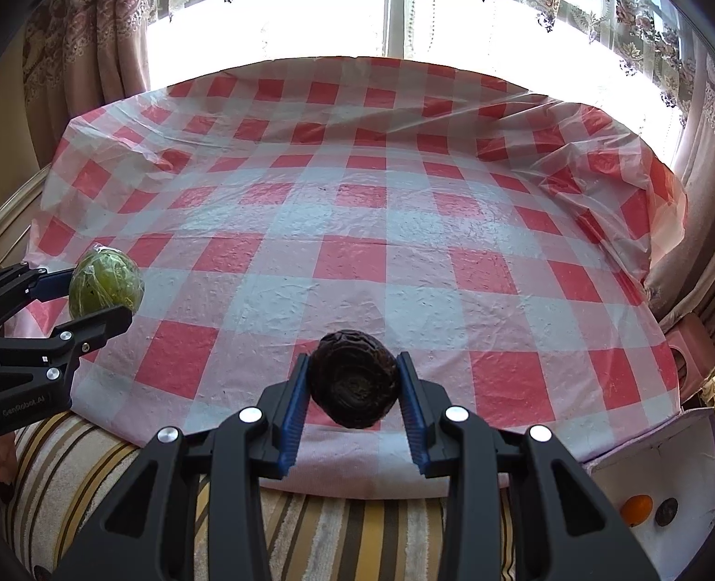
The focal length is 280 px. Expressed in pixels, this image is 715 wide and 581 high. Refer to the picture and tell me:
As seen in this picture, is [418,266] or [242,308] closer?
[242,308]

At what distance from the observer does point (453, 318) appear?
195 mm

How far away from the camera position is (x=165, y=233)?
0.867ft

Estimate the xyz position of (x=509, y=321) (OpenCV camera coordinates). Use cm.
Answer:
(11.5, 2.3, 19.3)

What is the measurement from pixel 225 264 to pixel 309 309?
9.4cm

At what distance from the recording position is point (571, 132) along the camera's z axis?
305 mm

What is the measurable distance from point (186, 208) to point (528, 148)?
1.763 feet

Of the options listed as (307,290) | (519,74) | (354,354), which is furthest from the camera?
(519,74)

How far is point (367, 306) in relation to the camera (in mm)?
200

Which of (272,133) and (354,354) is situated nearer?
(354,354)

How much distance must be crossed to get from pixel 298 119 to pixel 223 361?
47.2 centimetres

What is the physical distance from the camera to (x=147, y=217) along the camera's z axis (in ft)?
0.964

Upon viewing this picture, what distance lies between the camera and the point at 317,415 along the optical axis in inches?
5.72

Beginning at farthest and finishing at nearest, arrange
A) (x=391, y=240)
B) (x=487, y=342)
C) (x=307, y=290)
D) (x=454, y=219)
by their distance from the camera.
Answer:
(x=454, y=219), (x=391, y=240), (x=307, y=290), (x=487, y=342)

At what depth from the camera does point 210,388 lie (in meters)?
0.152

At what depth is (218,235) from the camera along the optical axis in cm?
25.9

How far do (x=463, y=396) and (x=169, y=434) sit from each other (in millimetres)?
152

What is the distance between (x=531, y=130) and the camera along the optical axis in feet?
1.239

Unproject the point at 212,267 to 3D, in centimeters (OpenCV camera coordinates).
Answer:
(-12.7, -2.0, 22.6)

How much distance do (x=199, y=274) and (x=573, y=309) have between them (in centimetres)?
33.3

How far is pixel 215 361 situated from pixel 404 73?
585 millimetres

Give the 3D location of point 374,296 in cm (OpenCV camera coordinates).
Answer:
(1.2, 0.4, 20.6)
